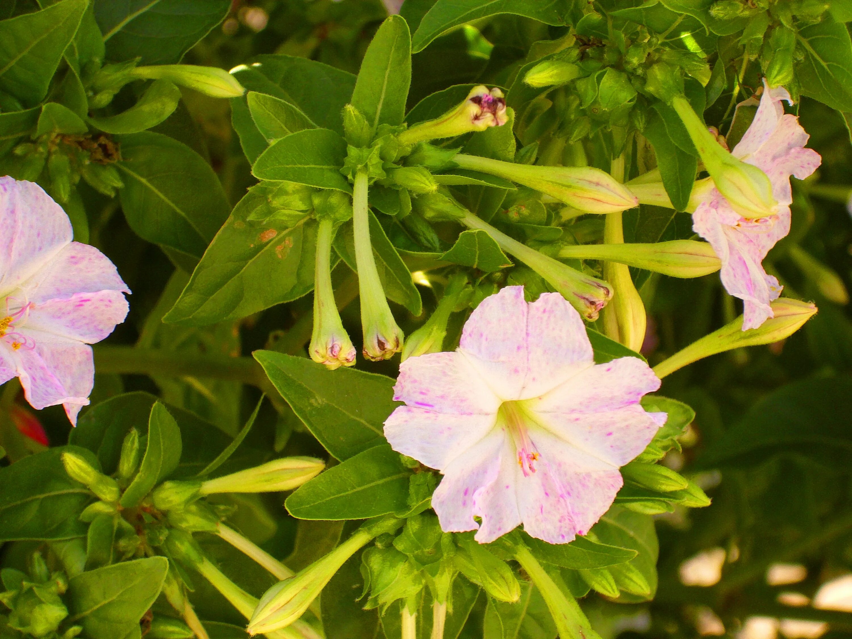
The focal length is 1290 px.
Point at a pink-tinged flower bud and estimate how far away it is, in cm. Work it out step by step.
Location: (561, 182)
Opposite edges: (453, 158), (637, 201)
Size in the image = √((637 − 453)² + (201 − 158)²) = 189 px
Physical size ≈ 2.1 cm
Depth = focal length × physical size ÷ size in the image = 1290 × 2.1 ÷ 189 = 14.3 cm
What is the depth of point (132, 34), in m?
0.176
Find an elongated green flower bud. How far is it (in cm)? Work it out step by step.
Location: (371, 284)
Opposite edges: (355, 175), (382, 359)
Size in the image = √((382 − 355)² + (359 − 175)²) = 186 px
Physical size ≈ 2.0 cm
Depth = focal length × physical size ÷ size in the image = 1290 × 2.0 ÷ 186 = 13.9 cm
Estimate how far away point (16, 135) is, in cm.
16.1
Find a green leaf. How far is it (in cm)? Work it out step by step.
Location: (248, 267)
Opposite edges: (175, 323), (307, 219)
Size in the image = √((307 − 175)² + (323 − 219)²) = 168 px
Physical size ≈ 2.1 cm
Depth = focal length × physical size ÷ size in the image = 1290 × 2.1 ÷ 168 = 16.1 cm
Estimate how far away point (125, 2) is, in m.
0.177
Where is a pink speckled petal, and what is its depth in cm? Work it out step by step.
Location: (595, 437)
Opposite edges: (533, 440), (658, 428)
Size in the image = √((658 − 533)² + (440 − 428)²) = 126 px
Physical size ≈ 1.4 cm
Depth = focal length × physical size ÷ size in the image = 1290 × 1.4 ÷ 126 = 14.3 cm
